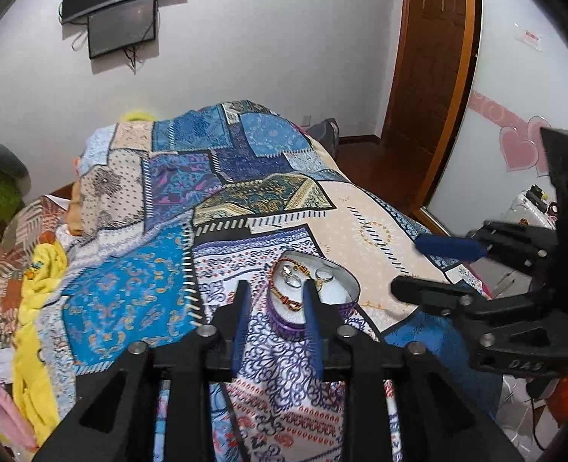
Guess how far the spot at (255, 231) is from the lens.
329 mm
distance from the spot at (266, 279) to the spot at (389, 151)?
2145 mm
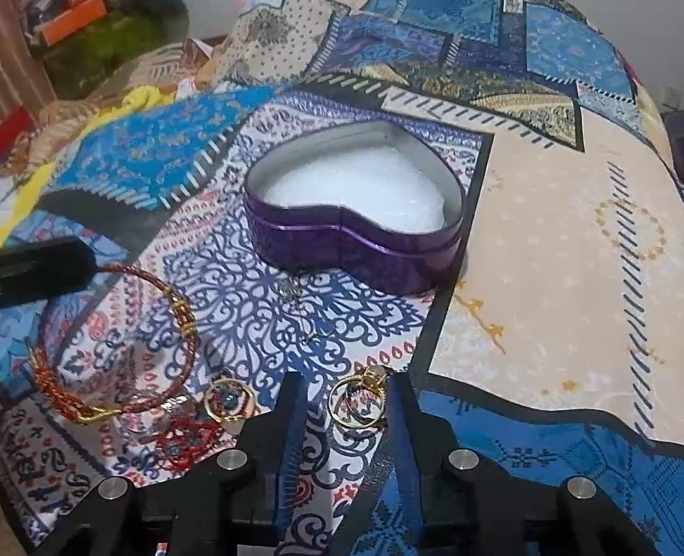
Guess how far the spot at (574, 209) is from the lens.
210 mm
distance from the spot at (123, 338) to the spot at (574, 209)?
264 mm
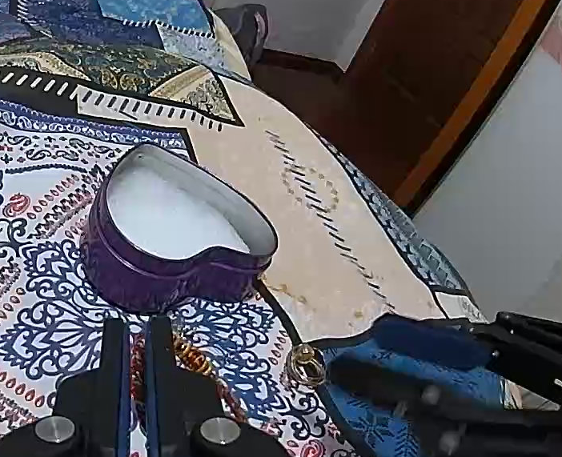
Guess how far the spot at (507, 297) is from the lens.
1190 mm
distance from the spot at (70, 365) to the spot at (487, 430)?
166 mm
